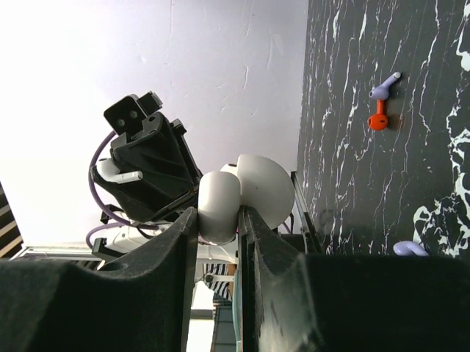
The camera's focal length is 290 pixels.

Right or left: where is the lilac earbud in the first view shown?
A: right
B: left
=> A: right
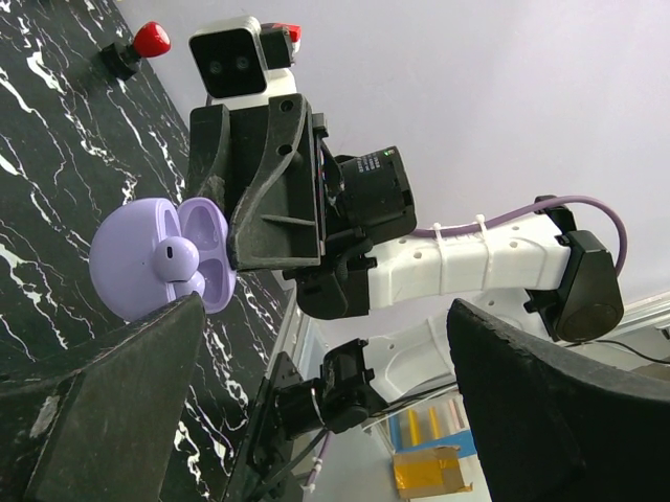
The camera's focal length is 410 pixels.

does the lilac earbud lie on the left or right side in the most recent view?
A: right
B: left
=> B: left
